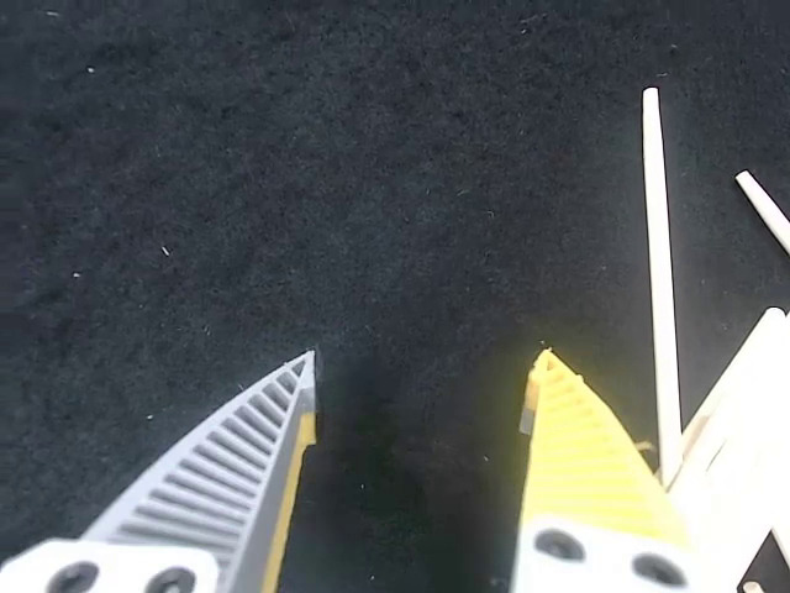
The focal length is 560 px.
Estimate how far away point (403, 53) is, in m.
0.18
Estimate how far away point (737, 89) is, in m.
0.20
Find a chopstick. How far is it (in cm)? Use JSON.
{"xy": [661, 272], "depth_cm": 17.7}
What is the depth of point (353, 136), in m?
0.17
